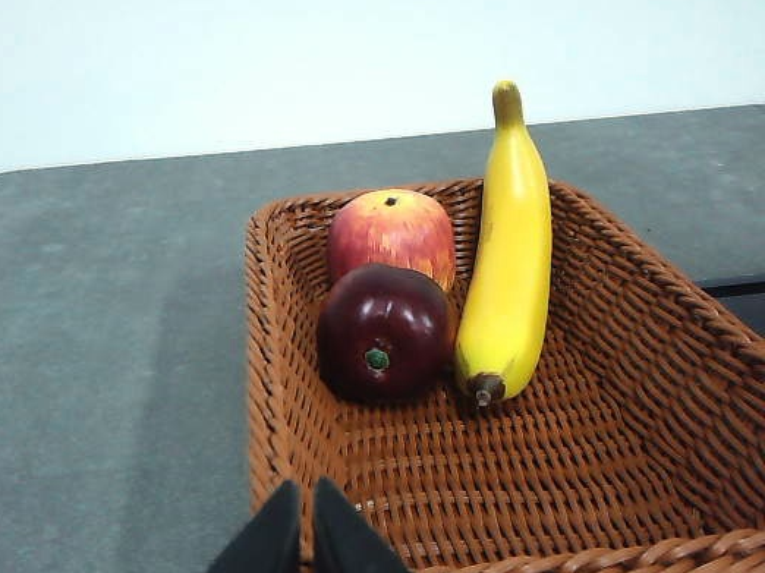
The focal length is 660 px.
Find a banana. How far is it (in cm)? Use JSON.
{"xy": [499, 339], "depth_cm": 28.7}
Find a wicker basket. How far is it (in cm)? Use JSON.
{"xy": [600, 498], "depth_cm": 26.0}
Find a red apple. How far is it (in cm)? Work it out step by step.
Pixel: (392, 227)
Endpoints: (330, 232), (454, 243)
Apparent size = sqrt((454 - 330)**2 + (243 - 232)**2) = 124 px
Actual size ~ 6.5 cm
Distance = focal length * actual size / apparent size = 660 * 6.5 / 124 = 34.6 cm
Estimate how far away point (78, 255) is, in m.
0.502
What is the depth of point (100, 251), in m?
0.505
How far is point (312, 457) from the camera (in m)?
0.253
